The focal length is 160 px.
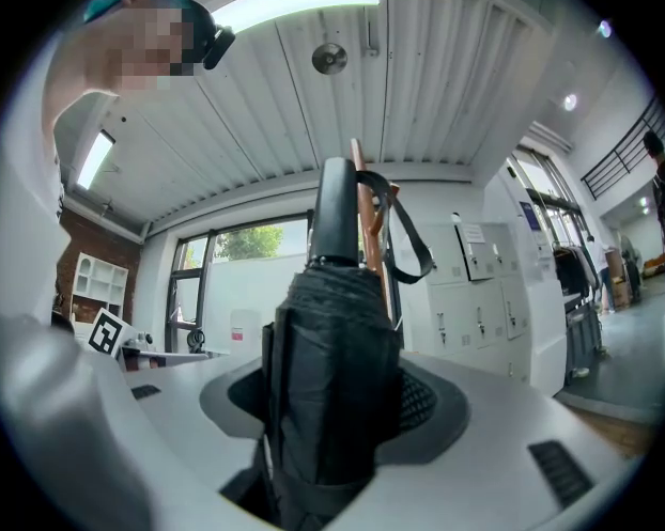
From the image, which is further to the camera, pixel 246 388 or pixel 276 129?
pixel 276 129

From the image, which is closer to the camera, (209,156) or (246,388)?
(246,388)

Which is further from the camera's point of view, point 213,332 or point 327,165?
point 213,332

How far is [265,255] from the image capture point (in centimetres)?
201.7

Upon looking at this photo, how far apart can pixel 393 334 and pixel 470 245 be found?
1316 millimetres

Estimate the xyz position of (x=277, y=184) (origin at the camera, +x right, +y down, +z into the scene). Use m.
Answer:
(-0.672, -0.992, 1.793)

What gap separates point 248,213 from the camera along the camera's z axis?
78.57 inches

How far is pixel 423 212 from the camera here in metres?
1.59

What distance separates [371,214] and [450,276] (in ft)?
3.14

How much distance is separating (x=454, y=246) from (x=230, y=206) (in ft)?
8.49

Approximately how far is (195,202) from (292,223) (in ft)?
5.57

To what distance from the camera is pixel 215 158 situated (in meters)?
1.41

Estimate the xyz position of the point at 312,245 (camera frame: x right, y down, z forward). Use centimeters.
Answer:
(-1.1, -1.2, 9.2)

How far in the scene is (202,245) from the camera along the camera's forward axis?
7.568 feet

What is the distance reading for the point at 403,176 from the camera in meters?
1.66

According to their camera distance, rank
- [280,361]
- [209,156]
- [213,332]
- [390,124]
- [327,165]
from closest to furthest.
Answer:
[280,361] < [327,165] < [390,124] < [209,156] < [213,332]

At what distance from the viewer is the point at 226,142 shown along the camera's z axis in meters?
1.26

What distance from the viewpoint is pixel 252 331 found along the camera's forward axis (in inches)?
47.70

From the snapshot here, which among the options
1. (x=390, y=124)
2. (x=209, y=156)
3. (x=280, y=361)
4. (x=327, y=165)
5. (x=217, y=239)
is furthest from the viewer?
(x=217, y=239)

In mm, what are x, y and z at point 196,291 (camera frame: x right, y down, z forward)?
(-2147, 402, 2087)

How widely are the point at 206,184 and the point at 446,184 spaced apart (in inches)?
123.99

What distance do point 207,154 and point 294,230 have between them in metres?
1.39

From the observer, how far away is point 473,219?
1502 millimetres
